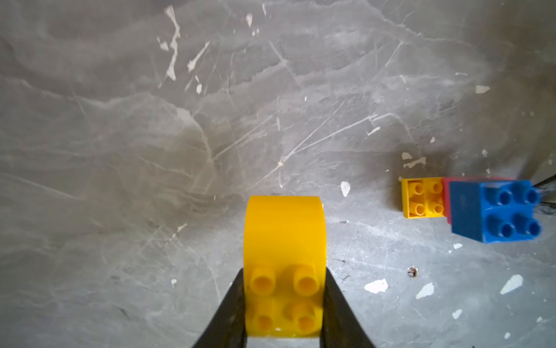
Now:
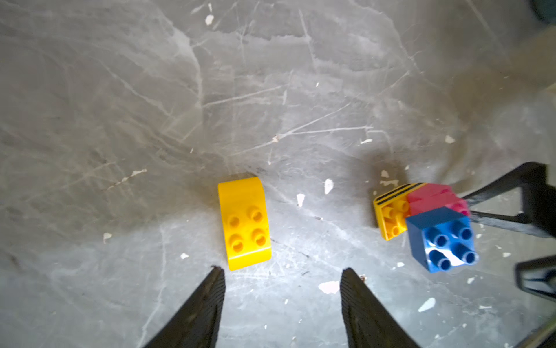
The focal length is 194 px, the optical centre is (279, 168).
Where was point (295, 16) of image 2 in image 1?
[267, 48]
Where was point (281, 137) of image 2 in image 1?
[285, 159]
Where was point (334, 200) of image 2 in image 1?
[356, 200]
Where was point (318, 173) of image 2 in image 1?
[331, 179]
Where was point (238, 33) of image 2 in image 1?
[224, 88]
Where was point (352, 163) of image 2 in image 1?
[365, 157]
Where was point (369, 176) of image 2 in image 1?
[388, 164]
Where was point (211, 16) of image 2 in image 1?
[200, 85]
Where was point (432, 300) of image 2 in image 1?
[517, 278]
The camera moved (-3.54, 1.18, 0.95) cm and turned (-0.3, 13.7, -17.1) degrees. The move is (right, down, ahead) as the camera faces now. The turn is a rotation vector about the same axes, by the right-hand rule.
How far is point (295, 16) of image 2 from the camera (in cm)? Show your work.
Match in image 1: (267, 48)
Lens distortion: small, but non-square pixels can throw off triangulation
Depth: about 16.4 cm
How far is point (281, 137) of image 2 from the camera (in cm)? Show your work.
Match in image 1: (285, 159)
Lens distortion: small
With the camera's turn undone = (285, 159) rotated by (0.3, -13.7, 17.1) degrees = (241, 153)
Disparity in x = 241 - 281 = -40 px
Pixels from centre = 241 - 279 = -38 px
Depth = (focal length * move right - pixels from centre * move ahead) / disparity = (194 * (-3.54) - (-38) * 0.95) / (-40) = (-686.76 - (-36.1)) / (-40) = -650.66 / (-40) = 16.3 cm
